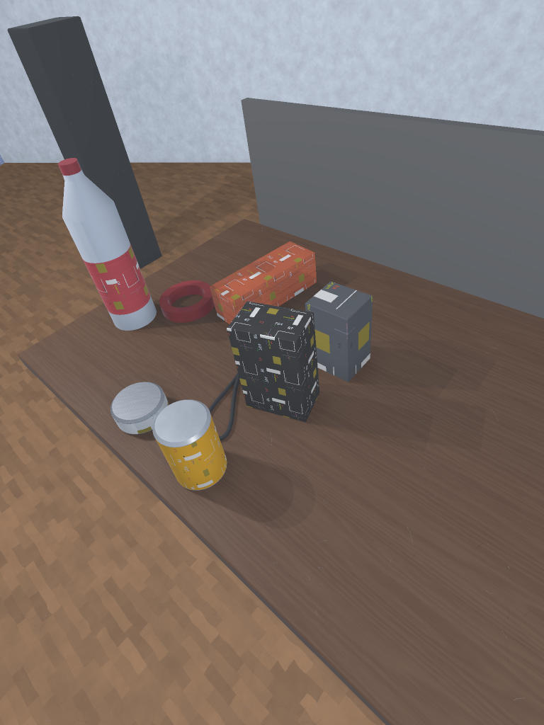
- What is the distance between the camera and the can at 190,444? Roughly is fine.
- 21 in
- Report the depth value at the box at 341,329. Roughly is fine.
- 25 in
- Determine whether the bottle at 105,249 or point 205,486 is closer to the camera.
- point 205,486
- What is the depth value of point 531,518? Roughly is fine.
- 20 in
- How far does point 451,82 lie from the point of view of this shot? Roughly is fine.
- 96 in
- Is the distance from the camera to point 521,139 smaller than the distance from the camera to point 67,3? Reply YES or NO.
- YES
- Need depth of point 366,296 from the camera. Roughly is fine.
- 25 in
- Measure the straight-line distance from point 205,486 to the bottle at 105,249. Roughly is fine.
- 17 in
